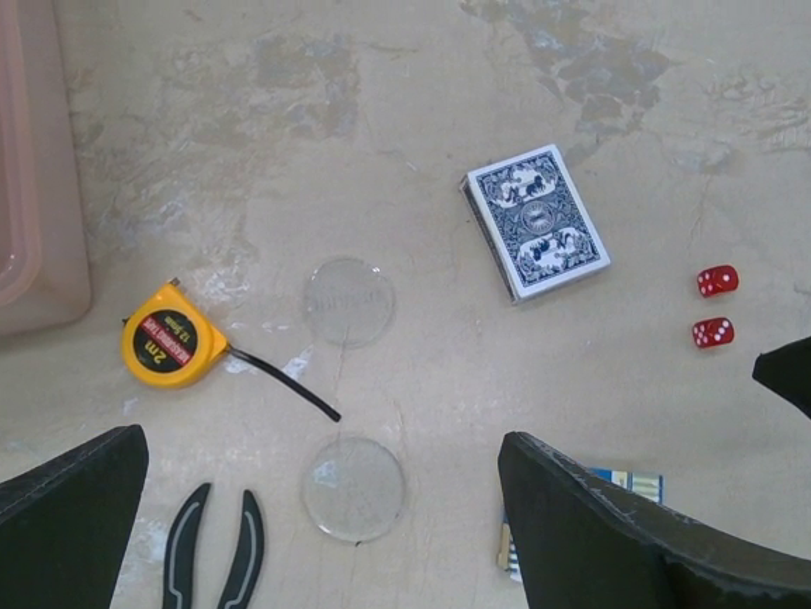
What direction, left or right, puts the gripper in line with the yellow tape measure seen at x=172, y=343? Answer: left
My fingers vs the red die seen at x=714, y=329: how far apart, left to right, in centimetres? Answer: right 24.0 cm
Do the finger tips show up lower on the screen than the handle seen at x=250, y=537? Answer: no
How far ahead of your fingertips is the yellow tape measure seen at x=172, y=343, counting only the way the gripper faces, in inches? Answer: 6.6 in
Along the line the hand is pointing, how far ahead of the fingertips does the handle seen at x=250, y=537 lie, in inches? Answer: 3.0 in
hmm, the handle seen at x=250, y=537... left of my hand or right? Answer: left
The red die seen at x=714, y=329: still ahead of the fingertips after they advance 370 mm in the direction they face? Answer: no
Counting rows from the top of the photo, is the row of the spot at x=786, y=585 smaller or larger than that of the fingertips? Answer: larger
